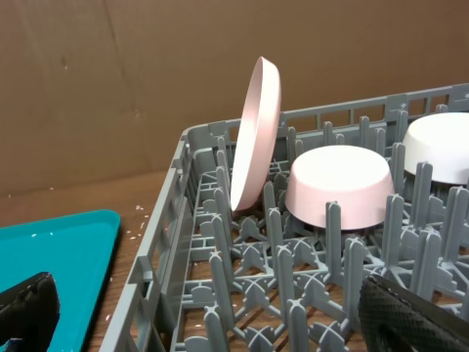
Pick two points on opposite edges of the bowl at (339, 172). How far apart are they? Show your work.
Actual size ≈ 10.4 cm
Opposite edges: (288, 182), (394, 192)
Size in pixels = sqrt((394 - 288)^2 + (192 - 182)^2) = 106 px
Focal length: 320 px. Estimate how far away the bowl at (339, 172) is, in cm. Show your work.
Depth = focal length * actual size / size in pixels = 320 * 10.4 / 106 = 31.4 cm
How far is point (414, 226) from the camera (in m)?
0.347
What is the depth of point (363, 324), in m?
0.093
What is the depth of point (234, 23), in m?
0.526
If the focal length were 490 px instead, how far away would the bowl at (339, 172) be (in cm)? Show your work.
Depth = focal length * actual size / size in pixels = 490 * 10.4 / 106 = 48.1 cm
